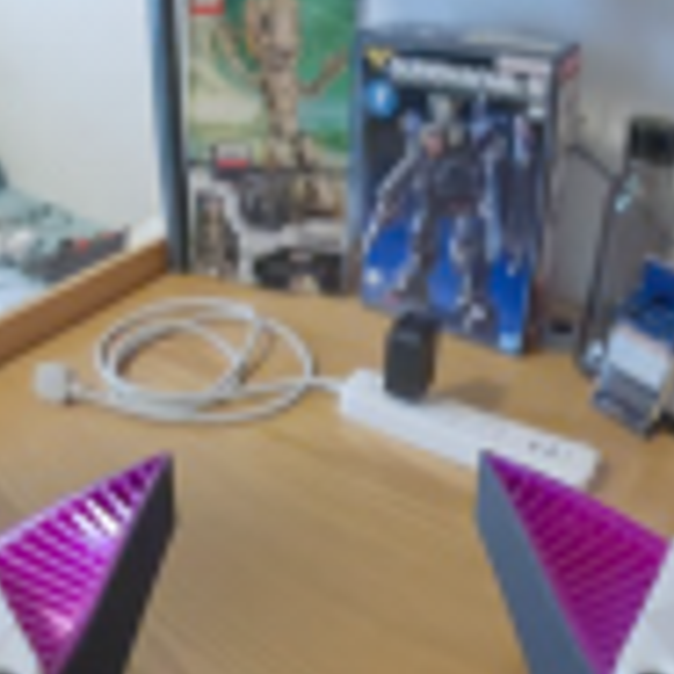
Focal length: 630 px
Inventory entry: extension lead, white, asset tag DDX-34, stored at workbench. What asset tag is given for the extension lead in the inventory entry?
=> The asset tag is DDX-34.
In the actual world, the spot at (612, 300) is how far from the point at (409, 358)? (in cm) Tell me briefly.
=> approx 20.2 cm
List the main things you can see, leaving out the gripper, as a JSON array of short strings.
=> ["wooden desk", "white power strip with a coiled cord", "black plug-in adapter", "box with a robot figure on it", "box with a green background and a brown figure", "dark bottle-like object", "small blue and white item"]
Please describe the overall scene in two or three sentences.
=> A wooden surface holds a white power strip with its cord loosely coiled and a black adapter plugged in. Behind it, two picture-covered boxes stand near a pale wall, with a few other items on the right. Two gripper fingers with ribbed magenta inner faces reach in from the bottom corners.
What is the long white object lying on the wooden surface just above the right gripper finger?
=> It is a white power strip.
